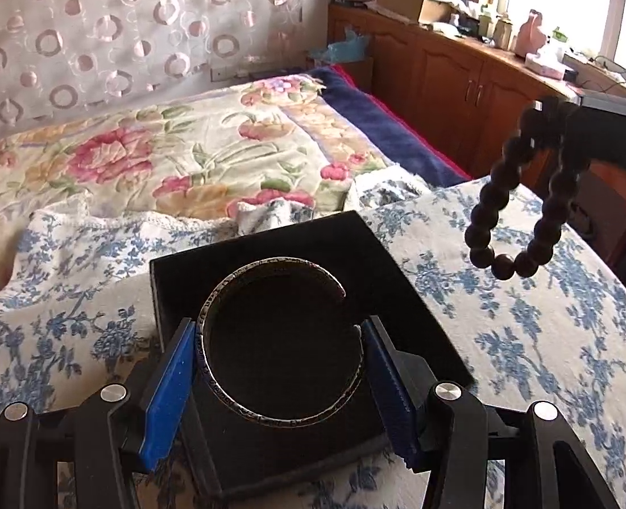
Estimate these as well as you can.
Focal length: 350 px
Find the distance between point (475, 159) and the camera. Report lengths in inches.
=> 53 in.
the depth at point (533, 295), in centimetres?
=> 25 cm.
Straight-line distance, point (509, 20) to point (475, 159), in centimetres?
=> 71 cm.
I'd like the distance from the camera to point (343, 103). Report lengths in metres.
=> 1.12 m.
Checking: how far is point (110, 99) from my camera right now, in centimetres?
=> 152 cm.
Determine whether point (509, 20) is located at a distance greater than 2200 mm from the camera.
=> Nope.
